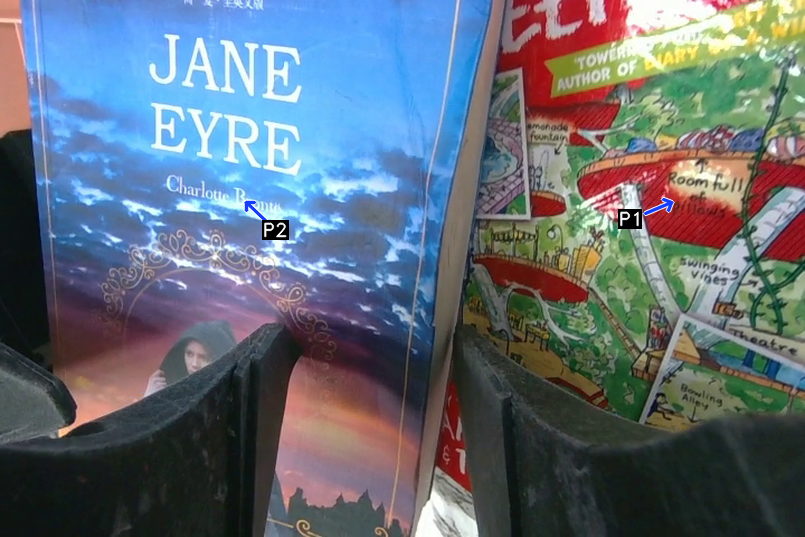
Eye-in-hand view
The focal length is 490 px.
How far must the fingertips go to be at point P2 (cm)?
approximately 5.3 cm
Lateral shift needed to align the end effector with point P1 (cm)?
6.5 cm to the right
